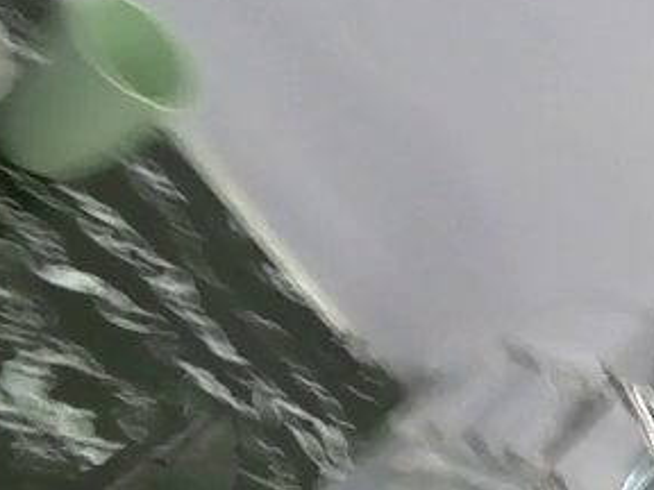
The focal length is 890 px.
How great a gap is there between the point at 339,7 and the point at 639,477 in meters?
0.588

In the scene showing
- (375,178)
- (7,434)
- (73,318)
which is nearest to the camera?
(7,434)

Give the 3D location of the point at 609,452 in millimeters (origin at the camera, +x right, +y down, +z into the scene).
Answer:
(56, 41, 167)

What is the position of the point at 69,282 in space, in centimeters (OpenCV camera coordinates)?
(-15.2, 2.4, 56.7)

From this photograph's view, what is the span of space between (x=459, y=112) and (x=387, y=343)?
8.87 inches

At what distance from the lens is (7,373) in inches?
19.80

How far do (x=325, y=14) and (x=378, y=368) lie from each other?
0.964 ft

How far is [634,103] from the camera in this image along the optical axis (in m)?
0.659

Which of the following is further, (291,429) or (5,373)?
(291,429)

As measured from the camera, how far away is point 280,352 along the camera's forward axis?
26.81 inches

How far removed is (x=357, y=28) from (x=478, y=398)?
56.9 cm

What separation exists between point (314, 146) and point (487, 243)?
167 mm

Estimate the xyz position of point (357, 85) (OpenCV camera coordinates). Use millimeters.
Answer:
(27, -127, 729)

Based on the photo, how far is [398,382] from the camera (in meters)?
0.785

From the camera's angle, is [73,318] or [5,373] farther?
[73,318]

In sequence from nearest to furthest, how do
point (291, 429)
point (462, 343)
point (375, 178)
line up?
point (291, 429) < point (375, 178) < point (462, 343)

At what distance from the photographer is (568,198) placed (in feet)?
2.340

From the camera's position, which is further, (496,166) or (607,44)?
(496,166)

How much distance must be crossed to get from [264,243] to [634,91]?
314mm

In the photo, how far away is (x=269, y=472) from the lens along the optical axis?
609mm

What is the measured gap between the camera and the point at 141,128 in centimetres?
55.9

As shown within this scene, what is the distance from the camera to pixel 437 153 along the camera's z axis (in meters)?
0.733

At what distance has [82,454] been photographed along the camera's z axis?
51.0cm
